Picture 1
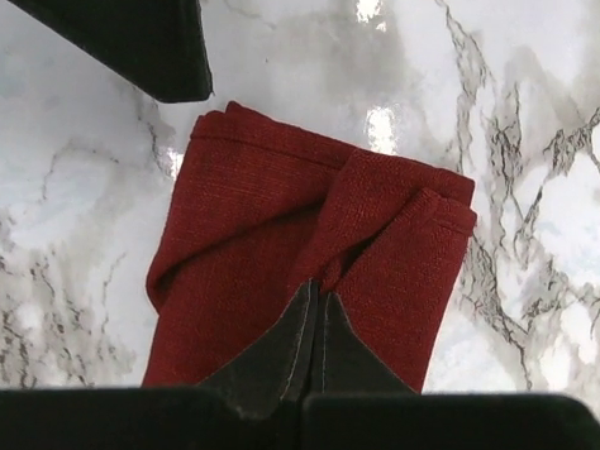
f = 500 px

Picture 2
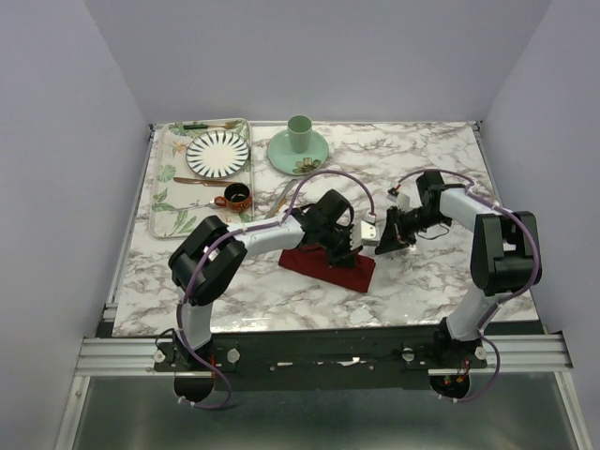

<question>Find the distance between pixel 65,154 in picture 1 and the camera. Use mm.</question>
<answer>183 millimeters, roughly.</answer>
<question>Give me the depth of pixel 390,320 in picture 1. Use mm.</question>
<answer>I'd say 173 millimeters.</answer>
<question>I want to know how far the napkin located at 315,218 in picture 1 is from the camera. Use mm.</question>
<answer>About 183 millimeters from the camera.</answer>
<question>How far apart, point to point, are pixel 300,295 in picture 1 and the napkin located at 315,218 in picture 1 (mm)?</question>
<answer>Roughly 48 millimeters.</answer>
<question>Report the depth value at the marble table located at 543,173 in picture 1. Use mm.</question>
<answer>199 millimeters, roughly.</answer>
